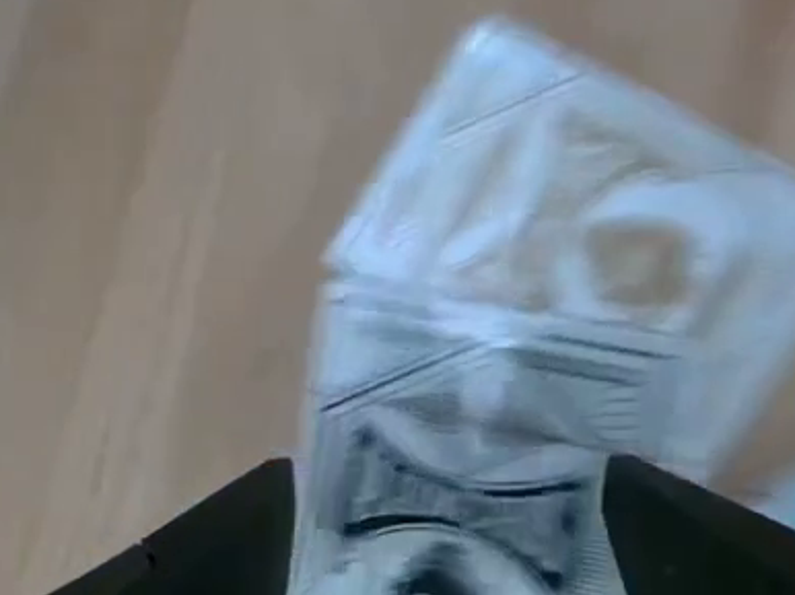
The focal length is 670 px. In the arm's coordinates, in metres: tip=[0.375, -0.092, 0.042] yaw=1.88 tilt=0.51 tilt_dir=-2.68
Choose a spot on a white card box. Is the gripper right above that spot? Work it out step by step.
White card box: at (470, 509)
Spot straight below the gripper: (444, 477)
Offset right in the picture ≈ 0.004 m
Offset up in the picture ≈ -0.006 m
Picture right, in the arm's axes = (cos(yaw), sin(yaw)) = (cos(1.88), sin(1.88)) = (-0.304, 0.953)
Picture up, in the arm's axes = (-sin(yaw), cos(yaw)) = (-0.953, -0.304)
Move = offset right × picture right + offset up × picture up = 0.004 × (-0.304, 0.953) + (-0.006) × (-0.953, -0.304) = (0.005, 0.006) m
New position = tip + move = (0.375, -0.092) + (0.005, 0.006) = (0.380, -0.086) m
Distance to move = √(0.005² + 0.006²) = 0.008 m
Lined up (within 0.02 m)? 0.008 < 0.02, so yes
